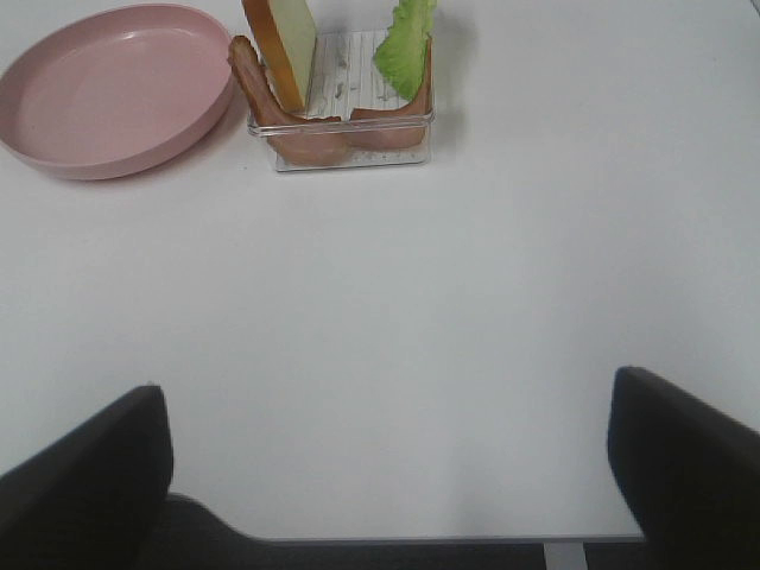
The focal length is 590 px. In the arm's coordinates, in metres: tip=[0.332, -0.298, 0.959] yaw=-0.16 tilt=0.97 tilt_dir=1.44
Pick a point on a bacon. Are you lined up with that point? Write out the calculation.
Bacon: pixel (310, 130)
Where the gripper would land if lowered vertically: below the image
Offset right in the image ≈ -0.050 m
Offset up in the image ≈ 0.268 m
Image right, in the arm's axes = (cos(yaw), sin(yaw)) = (cos(-0.16), sin(-0.16)) = (0.987, -0.159)
Image up, in the arm's axes = (-sin(yaw), cos(yaw)) = (0.159, 0.987)
Move = offset right · image right + offset up · image up = -0.050 · (0.987, -0.159) + 0.268 · (0.159, 0.987) = (-0.007, 0.272) m
Goal = tip + move = (0.332, -0.298) + (-0.007, 0.272) = (0.325, -0.026) m
Length of the move = √((-0.007)² + 0.272²) = 0.272 m
Lined up (within 0.02 m)? 0.272 ≥ 0.02, so no
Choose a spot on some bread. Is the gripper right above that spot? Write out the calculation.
Bread: pixel (283, 45)
Where the gripper would land if lowered vertically: below the image
Offset right in the image ≈ -0.069 m
Offset up in the image ≈ 0.319 m
Image right, in the arm's axes = (cos(yaw), sin(yaw)) = (cos(-0.16), sin(-0.16)) = (0.987, -0.159)
Image up, in the arm's axes = (-sin(yaw), cos(yaw)) = (0.159, 0.987)
Move = offset right · image right + offset up · image up = -0.069 · (0.987, -0.159) + 0.319 · (0.159, 0.987) = (-0.017, 0.326) m
Goal = tip + move = (0.332, -0.298) + (-0.017, 0.326) = (0.315, 0.028) m
Length of the move = √((-0.017)² + 0.326²) = 0.326 m
Lined up (within 0.02 m)? 0.326 ≥ 0.02, so no
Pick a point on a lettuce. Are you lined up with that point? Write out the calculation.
Lettuce: pixel (404, 45)
Where the gripper would land if lowered vertically: below the image
Offset right in the image ≈ 0.017 m
Offset up in the image ≈ 0.342 m
Image right, in the arm's axes = (cos(yaw), sin(yaw)) = (cos(-0.16), sin(-0.16)) = (0.987, -0.159)
Image up, in the arm's axes = (-sin(yaw), cos(yaw)) = (0.159, 0.987)
Move = offset right · image right + offset up · image up = 0.017 · (0.987, -0.159) + 0.342 · (0.159, 0.987) = (0.071, 0.335) m
Goal = tip + move = (0.332, -0.298) + (0.071, 0.335) = (0.403, 0.037) m
Length of the move = √(0.071² + 0.335²) = 0.342 m
Lined up (within 0.02 m)? 0.342 ≥ 0.02, so no
